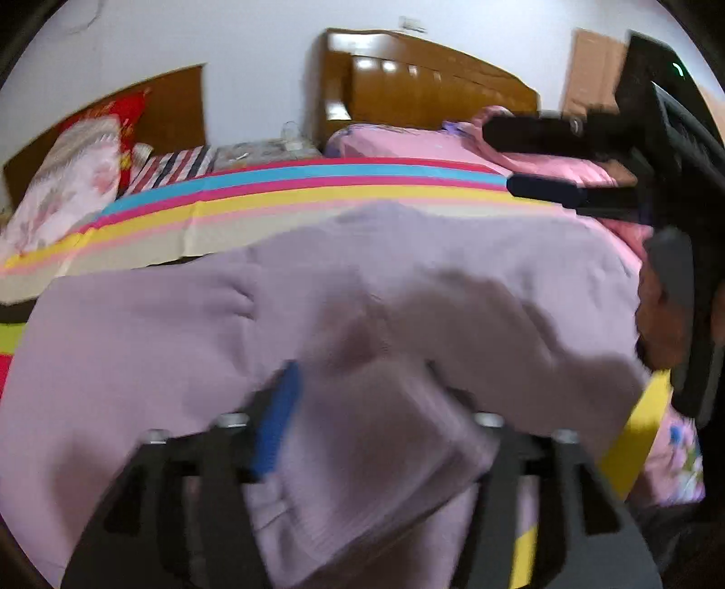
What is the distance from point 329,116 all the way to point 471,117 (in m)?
0.934

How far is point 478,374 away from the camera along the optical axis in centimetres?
15.7

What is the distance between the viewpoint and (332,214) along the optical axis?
30.3 cm

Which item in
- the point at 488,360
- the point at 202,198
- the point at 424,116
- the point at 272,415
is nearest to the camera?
the point at 272,415

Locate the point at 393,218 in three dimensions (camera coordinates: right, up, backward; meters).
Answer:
(0.032, 0.078, -0.267)

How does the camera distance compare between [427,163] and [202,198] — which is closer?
[202,198]

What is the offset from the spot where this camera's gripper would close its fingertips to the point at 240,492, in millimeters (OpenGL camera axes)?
(-26, -7, 85)

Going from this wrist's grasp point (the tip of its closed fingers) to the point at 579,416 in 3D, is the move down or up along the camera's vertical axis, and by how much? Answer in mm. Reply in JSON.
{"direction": "down", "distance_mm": 45}

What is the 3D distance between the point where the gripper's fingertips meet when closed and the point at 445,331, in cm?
7.2

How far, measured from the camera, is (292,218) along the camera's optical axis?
0.950 feet

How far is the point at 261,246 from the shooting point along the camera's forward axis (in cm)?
21.2

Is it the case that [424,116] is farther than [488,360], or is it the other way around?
[424,116]

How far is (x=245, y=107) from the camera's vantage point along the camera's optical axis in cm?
110.1

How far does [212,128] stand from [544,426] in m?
1.621

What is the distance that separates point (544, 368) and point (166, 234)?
1.235ft

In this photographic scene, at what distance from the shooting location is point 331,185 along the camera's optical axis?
0.367m

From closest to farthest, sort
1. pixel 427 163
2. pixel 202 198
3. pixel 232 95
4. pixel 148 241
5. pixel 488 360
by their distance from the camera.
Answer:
pixel 488 360, pixel 148 241, pixel 202 198, pixel 427 163, pixel 232 95

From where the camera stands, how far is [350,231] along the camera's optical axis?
9.60 inches

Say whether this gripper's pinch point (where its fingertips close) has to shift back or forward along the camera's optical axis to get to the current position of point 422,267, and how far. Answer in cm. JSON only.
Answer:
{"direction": "forward", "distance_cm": 9.5}

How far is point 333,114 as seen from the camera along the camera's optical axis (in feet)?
3.925

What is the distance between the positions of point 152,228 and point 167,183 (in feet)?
2.628

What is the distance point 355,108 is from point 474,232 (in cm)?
127.3

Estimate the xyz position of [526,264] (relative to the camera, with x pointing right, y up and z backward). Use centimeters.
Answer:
(17.1, 3.4, -25.2)

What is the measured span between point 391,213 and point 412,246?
51 millimetres

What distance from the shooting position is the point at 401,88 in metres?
1.184

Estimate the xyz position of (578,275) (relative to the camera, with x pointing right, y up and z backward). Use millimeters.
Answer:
(254, 26, -253)

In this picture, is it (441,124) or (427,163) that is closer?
(427,163)
